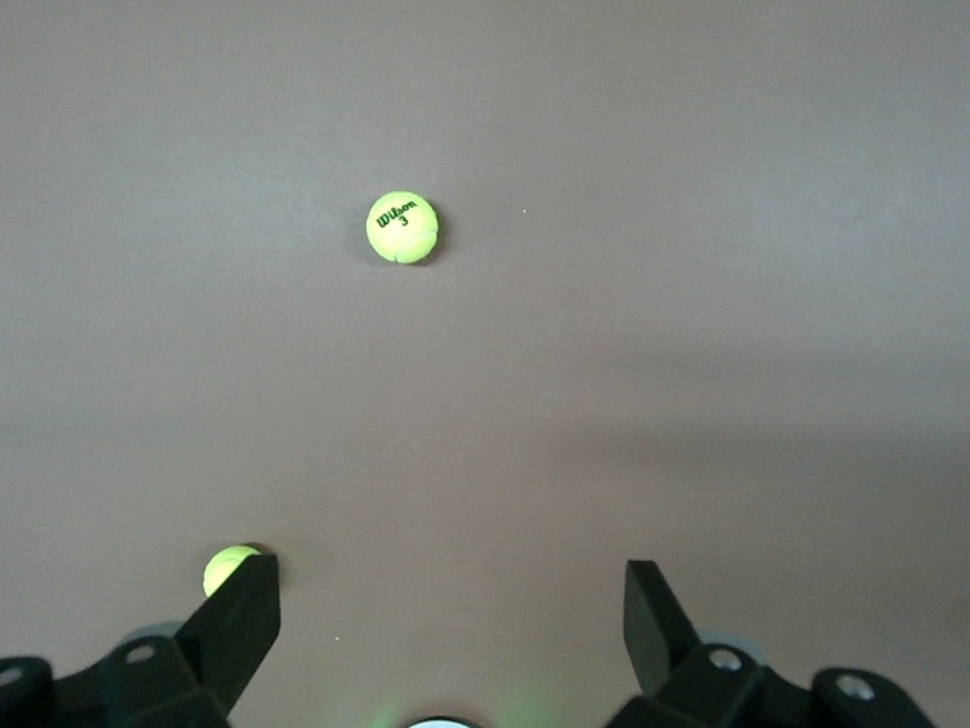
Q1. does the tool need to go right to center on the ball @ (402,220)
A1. No

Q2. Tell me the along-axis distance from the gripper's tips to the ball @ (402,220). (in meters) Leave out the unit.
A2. 0.402

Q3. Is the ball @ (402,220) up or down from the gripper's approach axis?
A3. up

